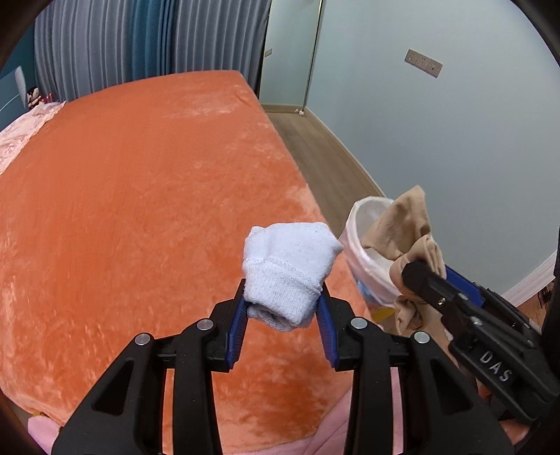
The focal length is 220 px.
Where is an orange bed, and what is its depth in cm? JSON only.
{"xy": [140, 210], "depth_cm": 36.4}
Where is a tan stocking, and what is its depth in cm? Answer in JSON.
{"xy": [409, 223], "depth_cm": 13.6}
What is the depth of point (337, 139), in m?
1.578
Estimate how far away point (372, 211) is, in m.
0.480
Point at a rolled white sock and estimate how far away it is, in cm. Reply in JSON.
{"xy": [288, 269], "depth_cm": 10.1}
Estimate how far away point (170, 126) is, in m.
0.575
